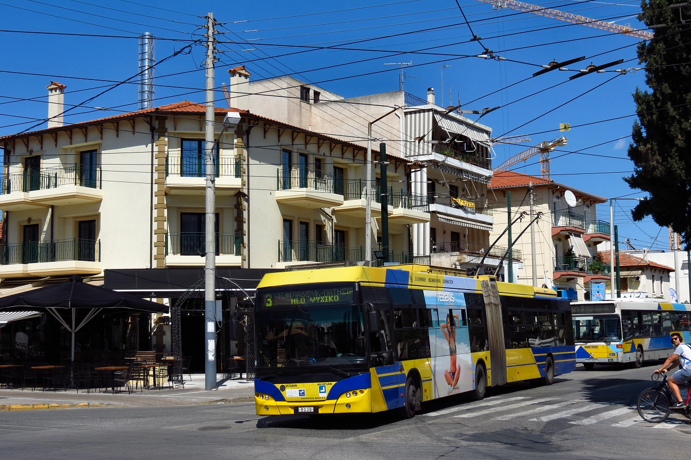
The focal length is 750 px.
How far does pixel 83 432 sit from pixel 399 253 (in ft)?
93.7

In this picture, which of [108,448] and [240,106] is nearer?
[108,448]

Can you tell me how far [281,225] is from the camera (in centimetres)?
3362

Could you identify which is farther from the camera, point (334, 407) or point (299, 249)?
point (299, 249)

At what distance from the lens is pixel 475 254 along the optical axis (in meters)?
43.6

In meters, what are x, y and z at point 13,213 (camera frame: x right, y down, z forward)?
(-15.35, -0.75, 34.53)

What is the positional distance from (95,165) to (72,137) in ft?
5.68

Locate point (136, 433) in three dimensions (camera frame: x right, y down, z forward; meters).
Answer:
(-3.76, 3.67, 13.45)

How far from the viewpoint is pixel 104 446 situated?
11742 mm

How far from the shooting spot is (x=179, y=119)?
31438 mm

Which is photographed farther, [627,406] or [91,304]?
[91,304]

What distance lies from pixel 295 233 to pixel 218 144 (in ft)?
18.0

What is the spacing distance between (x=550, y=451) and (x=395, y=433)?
2.90 metres

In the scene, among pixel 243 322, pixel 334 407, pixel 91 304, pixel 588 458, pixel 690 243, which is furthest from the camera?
pixel 243 322

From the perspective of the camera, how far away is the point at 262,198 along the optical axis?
33.0 m

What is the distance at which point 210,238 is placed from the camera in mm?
22922

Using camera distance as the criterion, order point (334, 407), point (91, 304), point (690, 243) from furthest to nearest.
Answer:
point (91, 304)
point (690, 243)
point (334, 407)

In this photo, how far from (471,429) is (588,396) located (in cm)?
706

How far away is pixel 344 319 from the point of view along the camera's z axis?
13.7 meters

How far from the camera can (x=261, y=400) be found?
1395cm

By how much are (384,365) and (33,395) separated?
1297 cm

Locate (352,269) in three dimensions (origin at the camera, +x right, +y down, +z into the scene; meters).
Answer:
(0.14, 0.75, 14.02)

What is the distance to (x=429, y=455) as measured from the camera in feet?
34.5
